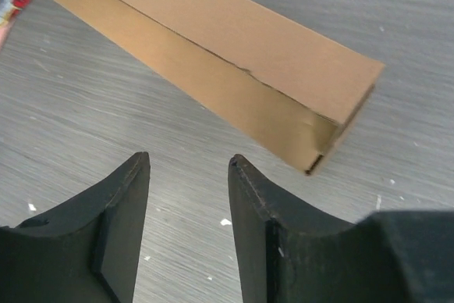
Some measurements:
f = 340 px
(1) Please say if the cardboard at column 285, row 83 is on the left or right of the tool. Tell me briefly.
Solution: Should be right.
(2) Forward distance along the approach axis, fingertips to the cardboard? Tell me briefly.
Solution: I'd say 47 millimetres.
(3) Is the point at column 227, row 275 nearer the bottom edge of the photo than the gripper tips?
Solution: Yes.
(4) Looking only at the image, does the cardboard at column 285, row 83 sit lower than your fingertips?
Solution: No.
